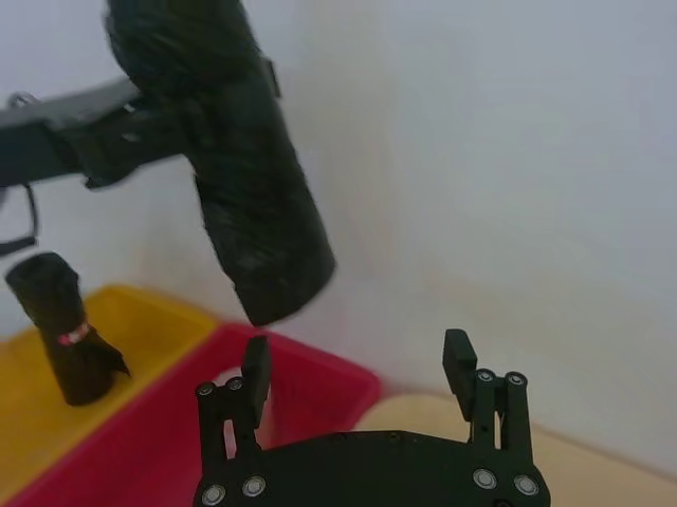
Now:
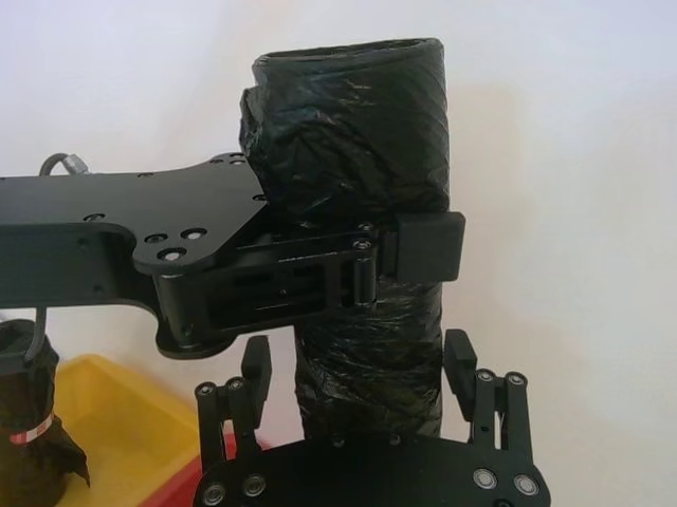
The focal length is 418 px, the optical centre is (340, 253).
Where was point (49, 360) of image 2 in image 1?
[71, 278]
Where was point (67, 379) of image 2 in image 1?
[97, 305]
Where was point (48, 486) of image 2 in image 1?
[98, 378]
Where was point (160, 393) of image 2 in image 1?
[172, 303]
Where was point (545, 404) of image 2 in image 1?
[447, 241]
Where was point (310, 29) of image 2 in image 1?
out of view
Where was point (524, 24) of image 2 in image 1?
out of view
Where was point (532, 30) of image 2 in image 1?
out of view
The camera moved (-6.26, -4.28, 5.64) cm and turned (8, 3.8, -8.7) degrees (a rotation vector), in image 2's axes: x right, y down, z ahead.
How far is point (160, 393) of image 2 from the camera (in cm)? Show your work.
Same point in image 1: (172, 303)
Lens distortion: small
Without the rotation = (172, 303) rotated by (-8, -3.8, 8.7) degrees = (124, 336)
Parallax in y = 336 − 393 = -57 px
Pixels from centre = 336 − 253 = 83 px
Depth = (focal length × move down − pixels from centre × move ahead) / parallax = (418 × (-4.28) − 83 × 5.64) / (-57) = (-1789.04 − 468.12) / (-57) = -2257.16 / (-57) = 39.6 cm
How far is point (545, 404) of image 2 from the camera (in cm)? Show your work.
Same point in image 1: (447, 241)
Lens distortion: small
Without the rotation = (447, 241) rotated by (-8, -3.8, 8.7) degrees = (415, 313)
Parallax in x = 415 − 545 = -130 px
Pixels from centre = 415 − 340 = 75 px
Depth = (focal length × move right − pixels from centre × move ahead) / parallax = (418 × (-6.26) − 75 × 5.64) / (-130) = (-2616.68 − 423) / (-130) = -3039.68 / (-130) = 23.4 cm
